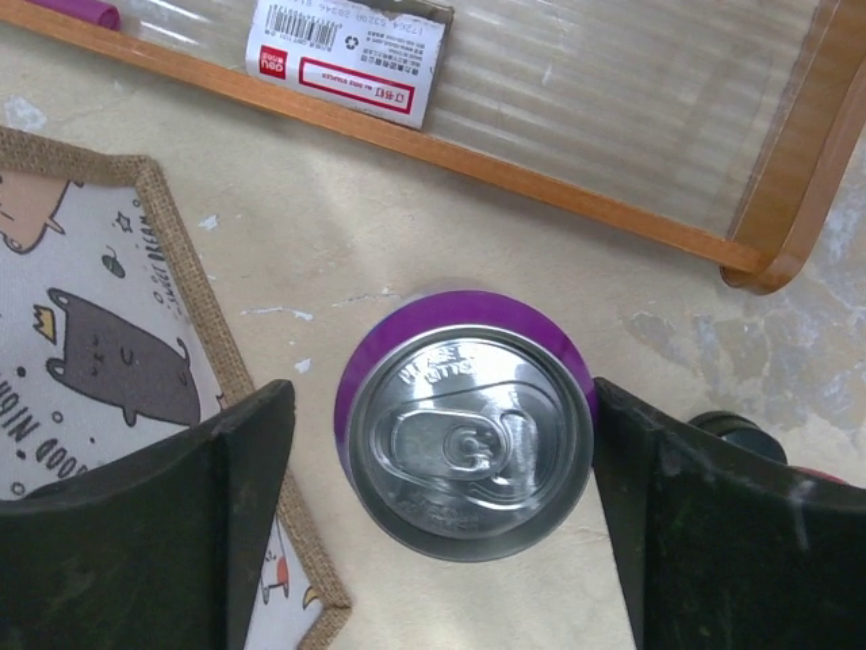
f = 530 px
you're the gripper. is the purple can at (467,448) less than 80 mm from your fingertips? yes
